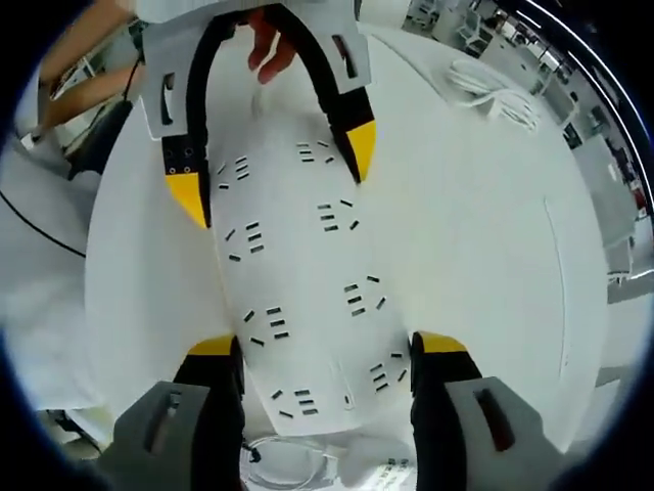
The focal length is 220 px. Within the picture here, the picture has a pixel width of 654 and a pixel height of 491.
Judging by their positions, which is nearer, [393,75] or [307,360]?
[307,360]

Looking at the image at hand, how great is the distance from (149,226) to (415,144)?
240 millimetres

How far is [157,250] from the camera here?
0.415ft

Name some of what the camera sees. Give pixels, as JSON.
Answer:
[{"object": "coiled white cable", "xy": [496, 91]}]

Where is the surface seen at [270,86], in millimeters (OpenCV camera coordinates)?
(-58, -162, 172)

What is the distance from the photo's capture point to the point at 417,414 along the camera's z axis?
0.061m

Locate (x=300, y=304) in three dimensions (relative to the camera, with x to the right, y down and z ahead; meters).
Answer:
(-0.013, 0.029, 0.102)

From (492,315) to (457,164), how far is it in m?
0.144

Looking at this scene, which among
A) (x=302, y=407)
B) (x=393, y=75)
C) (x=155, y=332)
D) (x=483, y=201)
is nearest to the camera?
(x=302, y=407)

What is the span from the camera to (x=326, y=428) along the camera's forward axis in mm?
82

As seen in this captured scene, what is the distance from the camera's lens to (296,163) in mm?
124

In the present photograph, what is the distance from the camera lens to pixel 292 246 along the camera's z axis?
11.0cm

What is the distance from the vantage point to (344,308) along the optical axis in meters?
0.104

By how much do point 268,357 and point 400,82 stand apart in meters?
0.301

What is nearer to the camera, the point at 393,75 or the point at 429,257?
the point at 429,257

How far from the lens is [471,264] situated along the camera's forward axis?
0.147 metres

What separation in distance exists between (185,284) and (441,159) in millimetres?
236

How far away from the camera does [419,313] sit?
5.27 inches
